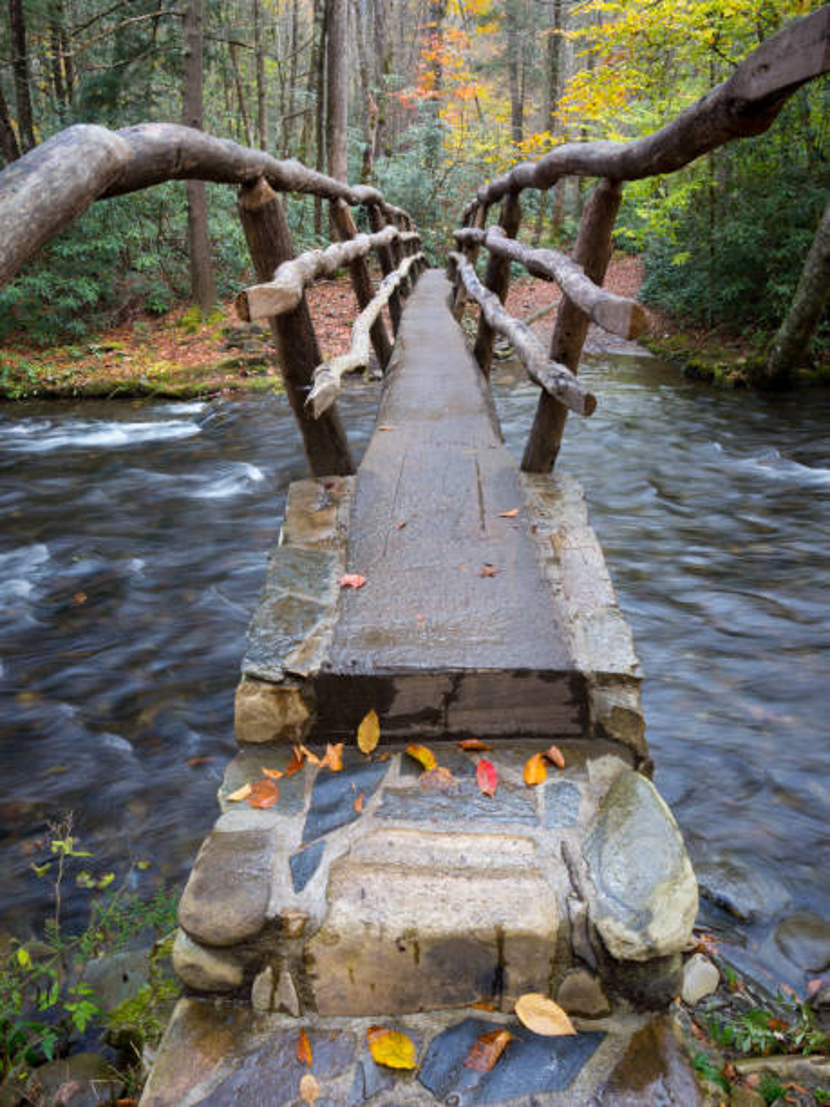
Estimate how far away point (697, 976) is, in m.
2.291
